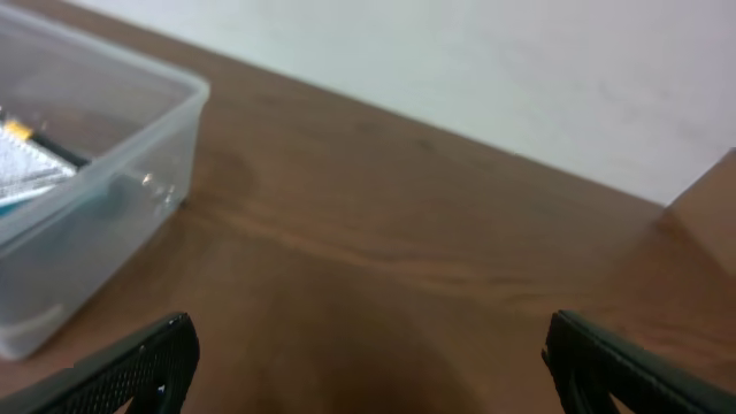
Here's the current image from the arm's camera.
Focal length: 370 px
**Question:** I need to point straight at the box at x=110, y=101. How much left/right, how much up/down?
A) 19 cm to the left; 3 cm up
B) 19 cm to the right; 3 cm down
C) 19 cm to the right; 3 cm up
D) 19 cm to the left; 3 cm down
**Answer:** A

**Question:** How much reach is still needed along the approach axis to get level with the box?
A) 21 cm
B) 94 cm
C) 198 cm
D) 45 cm
**Answer:** A

